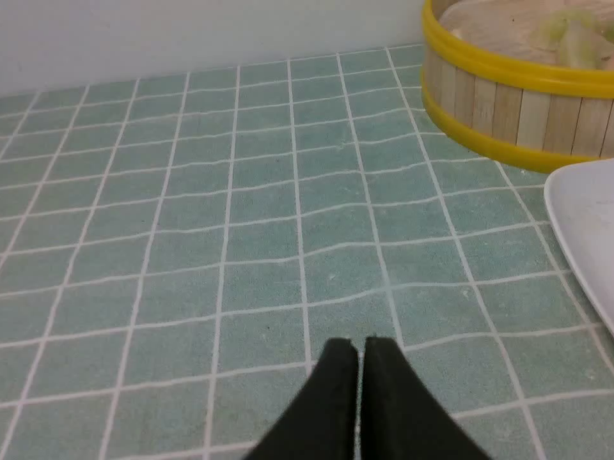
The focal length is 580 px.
Operator: Is the camera more than 16 cm away from the basket at (550, 121)?
1: No 2: Yes
Robot: 2: Yes
Operator: pixel (528, 259) or pixel (323, 165) nearer to camera
1: pixel (323, 165) 2: pixel (528, 259)
Robot: 2: pixel (528, 259)
Operator: What's the distance from my viewpoint to pixel (586, 386)?
1: 3 cm 2: 7 cm 3: 26 cm 4: 13 cm
Robot: 3: 26 cm
Operator: From the camera, how far is pixel (563, 98)?
1: 35 cm 2: 21 cm
Robot: 1: 35 cm
Operator: Which is closer: pixel (348, 25), pixel (225, 191)?
1: pixel (348, 25) 2: pixel (225, 191)
Robot: 2: pixel (225, 191)
Operator: Kindly provide the distance between pixel (529, 166) and the basket at (550, 121).
1: 2 cm 2: 1 cm 3: 4 cm
Robot: 3: 4 cm
Operator: How much distance lies between pixel (586, 386) and pixel (348, 25), point to point?
1: 80 cm 2: 41 cm
Robot: 2: 41 cm
